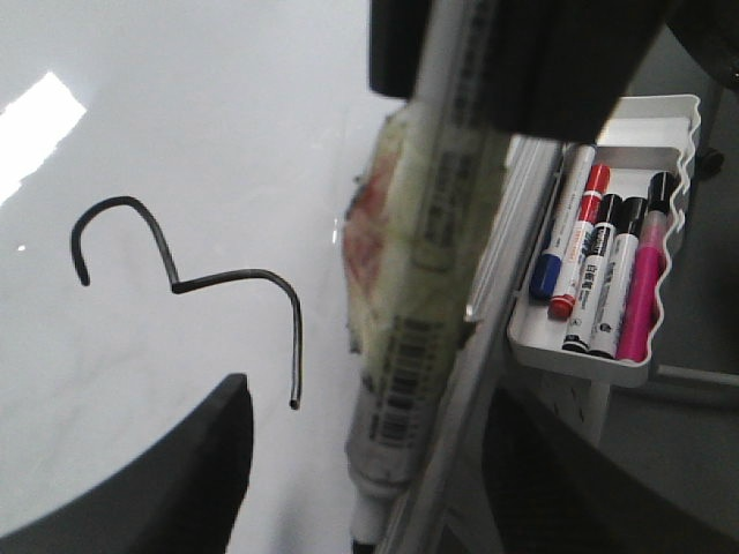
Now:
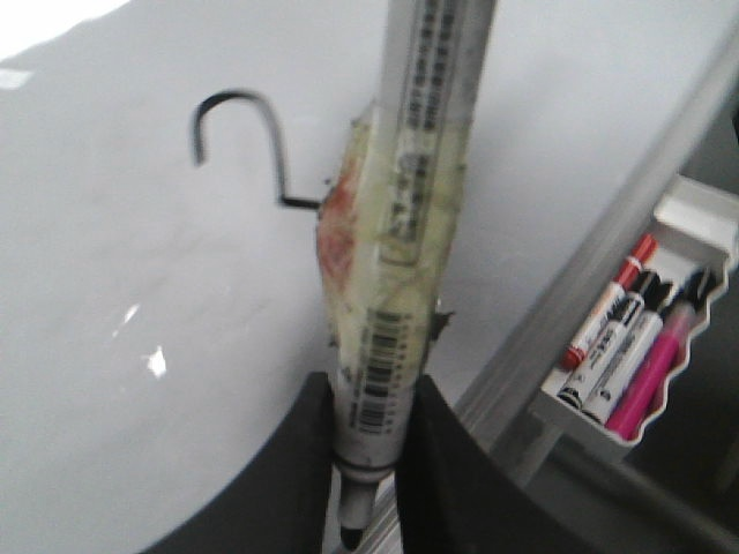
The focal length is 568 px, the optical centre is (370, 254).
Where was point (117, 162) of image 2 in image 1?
[11, 313]
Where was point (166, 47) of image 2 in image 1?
[25, 198]
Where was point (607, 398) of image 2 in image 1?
[608, 330]
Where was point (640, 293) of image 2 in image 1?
[607, 220]
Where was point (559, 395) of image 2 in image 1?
[564, 346]
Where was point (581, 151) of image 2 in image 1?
hidden
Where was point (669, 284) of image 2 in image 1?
[631, 200]
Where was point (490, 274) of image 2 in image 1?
hidden
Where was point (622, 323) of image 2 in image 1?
[600, 254]
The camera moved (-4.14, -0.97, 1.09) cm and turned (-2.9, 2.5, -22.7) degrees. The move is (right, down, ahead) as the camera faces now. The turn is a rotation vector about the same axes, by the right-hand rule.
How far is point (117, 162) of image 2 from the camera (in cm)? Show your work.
Same point in image 1: (11, 313)
Lens distortion: small
Without the rotation = (11, 313) rotated by (2.9, -2.5, 22.7) degrees = (-14, 134)
Shift in x = -14 - 117 = -131 px
Pixels from centre = -14 - 370 = -384 px
Depth = (focal length * move right - pixels from centre * move ahead) / shift = (568 * (-4.14) - (-384) * 1.09) / (-131) = (-2351.52 - (-418.56)) / (-131) = -1932.96 / (-131) = 14.8 cm
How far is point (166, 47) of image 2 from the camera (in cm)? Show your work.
Same point in image 1: (25, 198)
Lens distortion: small
Without the rotation = (25, 198) rotated by (2.9, -2.5, 22.7) degrees = (43, 28)
Shift in x = 43 - 166 = -123 px
Pixels from centre = 43 - 370 = -327 px
Depth = (focal length * move right - pixels from centre * move ahead) / shift = (568 * (-4.14) - (-327) * 1.09) / (-123) = (-2351.52 - (-356.43)) / (-123) = -1995.09 / (-123) = 16.2 cm
